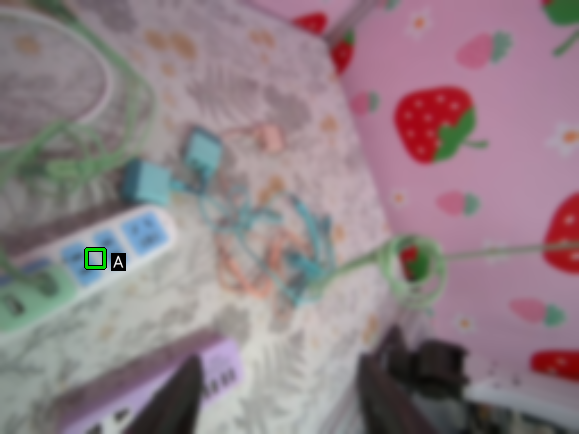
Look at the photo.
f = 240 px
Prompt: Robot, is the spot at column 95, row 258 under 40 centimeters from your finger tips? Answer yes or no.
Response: yes

